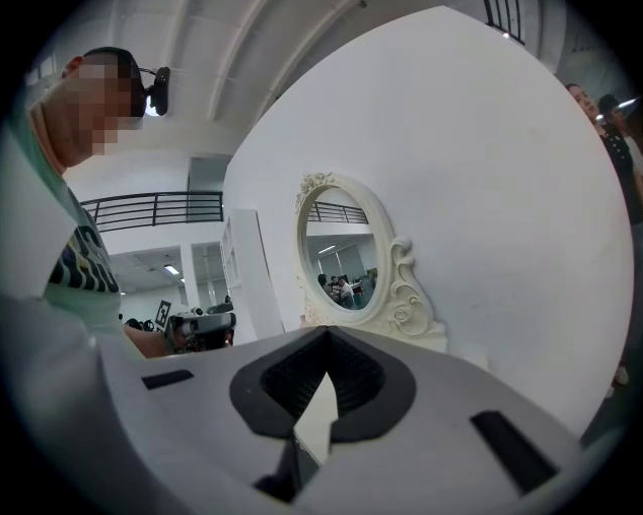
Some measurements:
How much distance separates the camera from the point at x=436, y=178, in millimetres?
Maybe 329 mm.

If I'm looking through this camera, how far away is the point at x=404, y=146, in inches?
Close to 14.6 in.

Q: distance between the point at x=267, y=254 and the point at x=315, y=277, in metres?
Straight line: 0.651 m.

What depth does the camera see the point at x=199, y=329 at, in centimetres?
Estimated at 23.7 cm.

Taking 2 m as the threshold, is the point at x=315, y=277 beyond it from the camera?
No

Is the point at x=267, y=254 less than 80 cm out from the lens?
No

